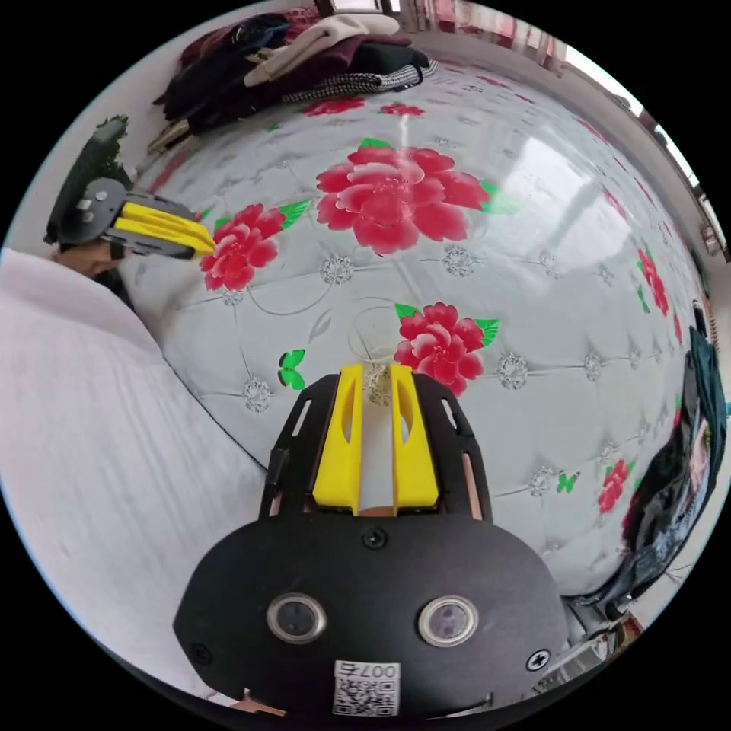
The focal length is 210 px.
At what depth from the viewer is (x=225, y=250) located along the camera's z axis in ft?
0.61

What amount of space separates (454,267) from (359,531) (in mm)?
186

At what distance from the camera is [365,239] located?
0.17m

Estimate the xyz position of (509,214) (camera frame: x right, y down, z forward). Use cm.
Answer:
(14.8, -16.4, 15.4)

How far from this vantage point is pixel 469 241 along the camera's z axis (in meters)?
0.16

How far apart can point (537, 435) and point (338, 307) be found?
0.20m

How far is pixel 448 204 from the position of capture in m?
0.16

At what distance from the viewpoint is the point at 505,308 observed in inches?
5.95

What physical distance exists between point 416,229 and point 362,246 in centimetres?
5.2

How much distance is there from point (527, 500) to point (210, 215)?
19.37 inches

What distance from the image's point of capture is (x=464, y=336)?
0.505ft

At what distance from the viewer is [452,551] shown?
39mm

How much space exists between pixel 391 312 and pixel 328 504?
13.8 cm

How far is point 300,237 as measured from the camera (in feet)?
0.57

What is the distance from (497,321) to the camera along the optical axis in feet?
0.50

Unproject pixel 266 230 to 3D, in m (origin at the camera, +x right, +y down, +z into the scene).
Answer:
(-0.106, -0.150, 0.181)

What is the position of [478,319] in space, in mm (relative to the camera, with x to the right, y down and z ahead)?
(89, -42, 153)

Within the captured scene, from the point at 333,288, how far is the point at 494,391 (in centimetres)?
15.4
